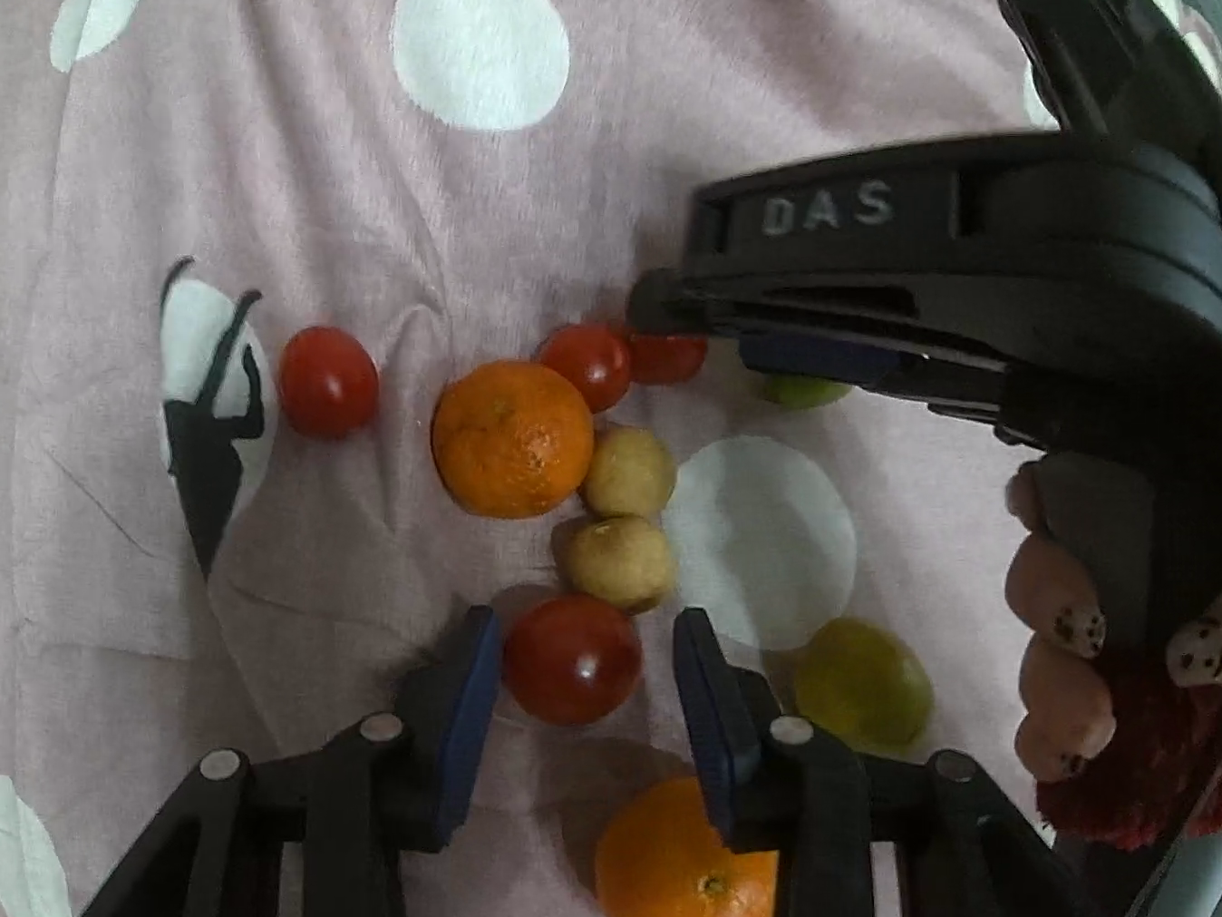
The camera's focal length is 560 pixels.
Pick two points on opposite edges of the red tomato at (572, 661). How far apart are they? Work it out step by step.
Physical size ≈ 3.0 cm
Edges: (572, 593), (572, 726)
Size in the image = 726 − 593 = 133 px
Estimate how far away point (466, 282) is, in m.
0.158
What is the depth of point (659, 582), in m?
0.133
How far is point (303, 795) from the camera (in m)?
0.064
